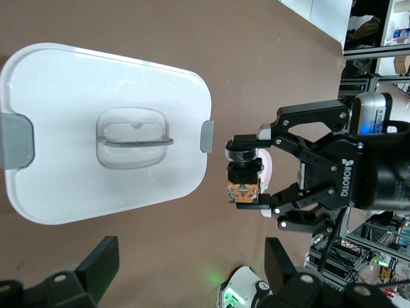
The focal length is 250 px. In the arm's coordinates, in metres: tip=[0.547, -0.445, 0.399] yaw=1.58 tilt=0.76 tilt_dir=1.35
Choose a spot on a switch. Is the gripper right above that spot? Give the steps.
Switch: pixel (243, 191)
Where the gripper would land: (78, 172)
Error right in the image: about 0.118 m
Error up in the image: about -0.006 m
Image right, in the arm's axes = (cos(yaw), sin(yaw)) = (cos(1.58), sin(1.58)) = (-0.009, 1.000)
Image up, in the arm's axes = (-sin(yaw), cos(yaw)) = (-1.000, -0.009)
Move = error right * image right + error up * image up = 0.118 * (-0.009, 1.000) + (-0.006) * (-1.000, -0.009) = (0.005, 0.118) m
New position = tip + move = (0.547, -0.445) + (0.005, 0.118) = (0.552, -0.327) m
Distance to move = sqrt(0.005^2 + 0.118^2) = 0.118 m
Lined up (within 0.02 m)? 0.118 >= 0.02, so no
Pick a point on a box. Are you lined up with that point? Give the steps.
Box: pixel (103, 71)
Where the gripper would land: (78, 172)
Error right in the image: about 0.049 m
Error up in the image: about 0.135 m
Image right, in the arm's axes = (cos(yaw), sin(yaw)) = (cos(1.58), sin(1.58)) = (-0.009, 1.000)
Image up, in the arm's axes = (-sin(yaw), cos(yaw)) = (-1.000, -0.009)
Move = error right * image right + error up * image up = 0.049 * (-0.009, 1.000) + 0.135 * (-1.000, -0.009) = (-0.135, 0.048) m
New position = tip + move = (0.547, -0.445) + (-0.135, 0.048) = (0.412, -0.397) m
Distance to move = sqrt((-0.135)^2 + 0.048^2) = 0.143 m
Lined up (within 0.02 m)? 0.143 >= 0.02, so no
